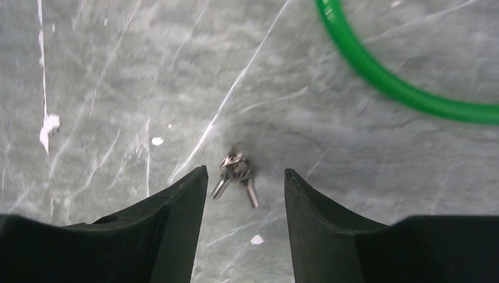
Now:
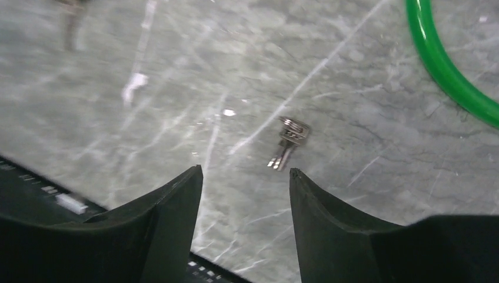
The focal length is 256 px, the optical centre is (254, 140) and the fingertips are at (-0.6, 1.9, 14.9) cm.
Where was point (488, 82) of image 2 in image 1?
[412, 69]
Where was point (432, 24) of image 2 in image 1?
[343, 19]
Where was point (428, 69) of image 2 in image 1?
[351, 64]
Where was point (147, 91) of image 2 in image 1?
[65, 132]
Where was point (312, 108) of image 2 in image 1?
[241, 122]
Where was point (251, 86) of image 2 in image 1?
[173, 109]
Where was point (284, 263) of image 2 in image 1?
[250, 279]
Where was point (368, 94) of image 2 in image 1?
[295, 99]
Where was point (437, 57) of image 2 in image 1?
[355, 52]
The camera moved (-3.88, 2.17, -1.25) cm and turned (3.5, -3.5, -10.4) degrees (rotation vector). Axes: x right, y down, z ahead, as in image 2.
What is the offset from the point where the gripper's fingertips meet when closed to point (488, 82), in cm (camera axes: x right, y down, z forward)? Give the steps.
Same point in image 1: (412, 69)
Lens distortion: small
Corrected for the turn = (412, 69) rotated by (-3.5, 3.5, 10.4) degrees = (442, 115)
Shift in x = 442 - 488 = -46 px
Pixels from centre = 442 - 254 = 188 px
Depth = (focal length × move right - pixels from centre × move ahead) / shift = (256 × (-3.88) - 188 × (-1.25)) / (-46) = (-993.28 - (-235)) / (-46) = -758.28 / (-46) = 16.5 cm
Right of the camera ≈ 15.3 cm
Down from the camera ≈ -3.7 cm
Offset = (right, down, depth) - fingertips = (15.3, -3.7, 16.5) - (-0.6, 1.9, 14.9) = (15.9, -5.6, 1.6) cm
Is that point where the fingertips would close? no
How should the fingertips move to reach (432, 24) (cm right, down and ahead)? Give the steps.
Same point in image 1: (343, 19)
Lens distortion: small
Corrected for the turn = (343, 19) rotated by (-3.5, 3.5, 10.4) degrees = (378, 54)
Shift in x = 378 - 432 = -54 px
Pixels from centre = 378 - 254 = 124 px
Depth = (focal length × move right - pixels from centre × move ahead) / shift = (256 × (-3.88) - 124 × (-1.25)) / (-54) = (-993.28 - (-155)) / (-54) = -838.28 / (-54) = 15.5 cm
Right of the camera = (x - centre x) × depth / focal length = (432 - 254) × 15.5 / 256 = 10.8 cm
Down from the camera = (y - centre y) × depth / focal length = (24 - 140) × 15.5 / 256 = -7.0 cm
Offset = (right, down, depth) - fingertips = (10.8, -7.0, 15.5) - (-0.6, 1.9, 14.9) = (11.4, -8.9, 0.6) cm
Is that point where the fingertips would close? no
